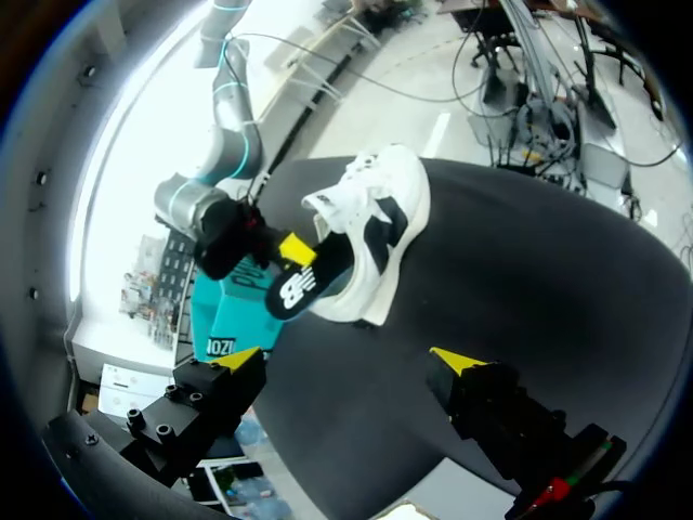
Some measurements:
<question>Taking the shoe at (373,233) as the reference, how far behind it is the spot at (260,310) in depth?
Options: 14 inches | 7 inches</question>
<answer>7 inches</answer>
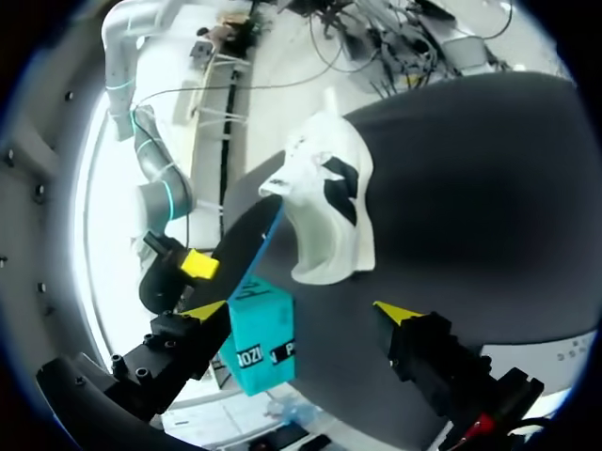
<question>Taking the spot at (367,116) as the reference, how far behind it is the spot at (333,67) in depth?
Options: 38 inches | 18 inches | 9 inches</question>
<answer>38 inches</answer>
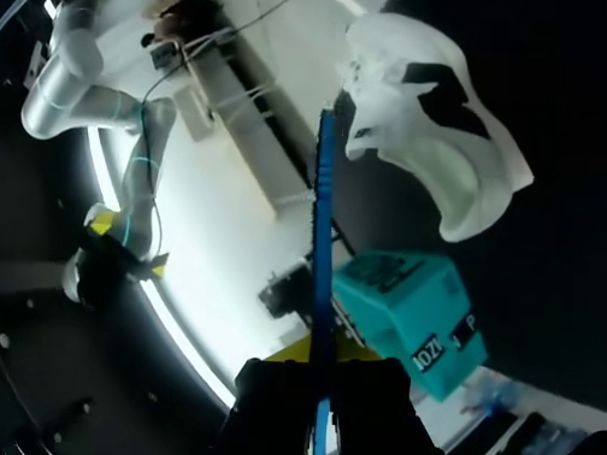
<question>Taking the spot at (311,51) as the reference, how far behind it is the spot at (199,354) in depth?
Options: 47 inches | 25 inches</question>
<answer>47 inches</answer>
